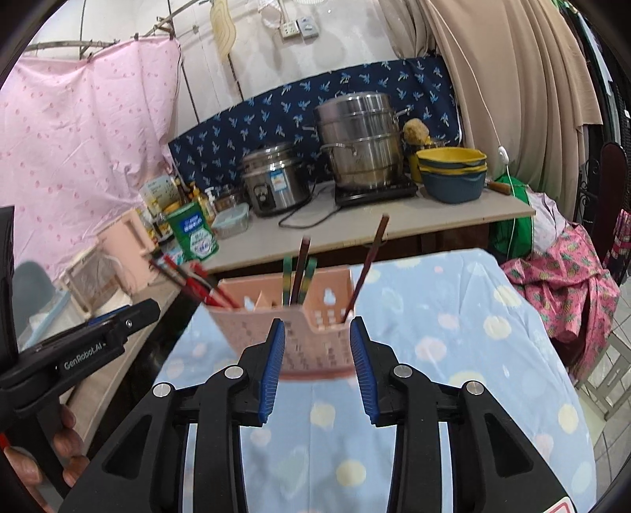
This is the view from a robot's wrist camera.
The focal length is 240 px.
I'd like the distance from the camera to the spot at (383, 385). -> 7.3 cm.
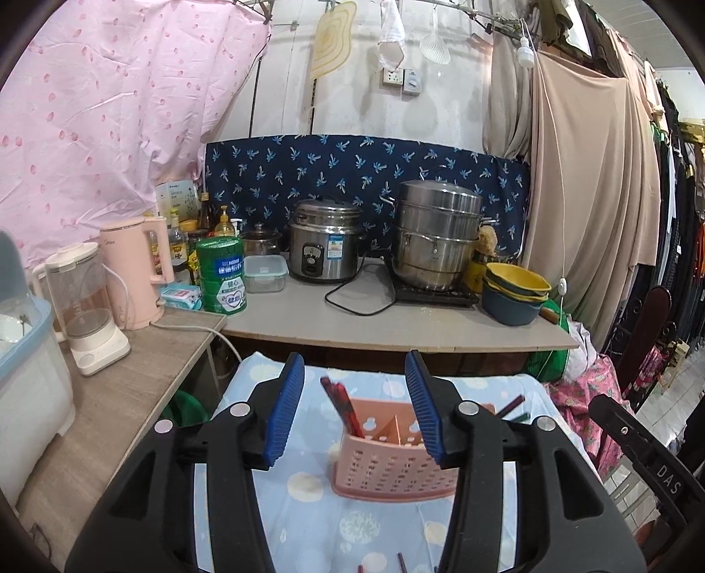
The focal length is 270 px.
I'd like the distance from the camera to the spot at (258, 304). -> 72.8 cm.
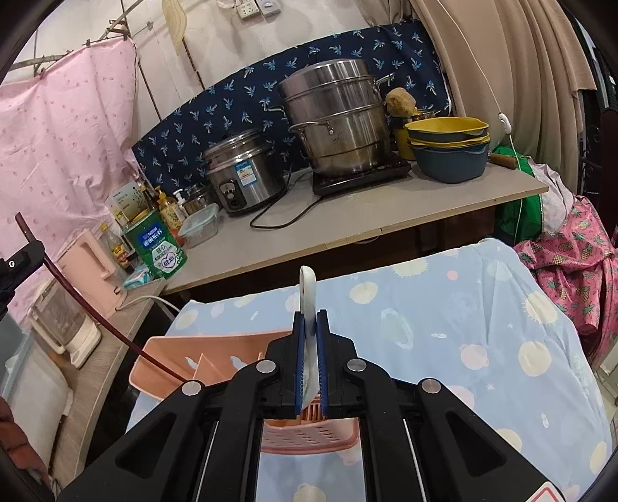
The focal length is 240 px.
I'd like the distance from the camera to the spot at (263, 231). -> 63.0 cm.
